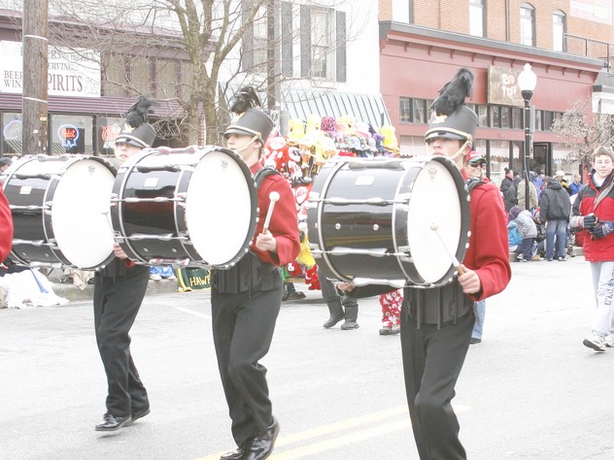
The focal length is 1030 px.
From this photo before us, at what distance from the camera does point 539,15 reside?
122ft

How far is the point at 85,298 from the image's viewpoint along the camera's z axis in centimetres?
1499

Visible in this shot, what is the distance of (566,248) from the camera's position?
2345 cm

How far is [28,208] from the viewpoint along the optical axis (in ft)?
20.6

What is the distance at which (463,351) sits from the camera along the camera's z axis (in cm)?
490

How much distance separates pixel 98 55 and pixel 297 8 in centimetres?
450

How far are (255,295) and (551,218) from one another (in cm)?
1720

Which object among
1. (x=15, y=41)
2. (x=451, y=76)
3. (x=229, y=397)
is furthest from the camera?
(x=451, y=76)

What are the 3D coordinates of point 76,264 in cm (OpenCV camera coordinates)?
(-141, 21, 630)

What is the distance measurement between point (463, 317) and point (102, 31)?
15.3 meters

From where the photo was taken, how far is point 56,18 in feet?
62.5

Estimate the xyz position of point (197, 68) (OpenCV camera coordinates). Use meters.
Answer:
(-1.84, -2.72, 17.36)

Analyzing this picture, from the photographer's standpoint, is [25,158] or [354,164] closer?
[354,164]

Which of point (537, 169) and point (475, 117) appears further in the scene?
point (537, 169)

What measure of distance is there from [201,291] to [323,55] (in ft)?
26.7

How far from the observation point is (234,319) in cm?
608

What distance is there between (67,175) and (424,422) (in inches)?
110

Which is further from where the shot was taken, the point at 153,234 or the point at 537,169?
the point at 537,169

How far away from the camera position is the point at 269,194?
5.91 metres

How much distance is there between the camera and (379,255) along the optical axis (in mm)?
4644

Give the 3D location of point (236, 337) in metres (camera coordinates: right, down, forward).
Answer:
(-0.41, 0.62, 5.94)

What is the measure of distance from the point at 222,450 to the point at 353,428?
0.95 m

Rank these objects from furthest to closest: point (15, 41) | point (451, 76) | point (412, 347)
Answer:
1. point (451, 76)
2. point (15, 41)
3. point (412, 347)
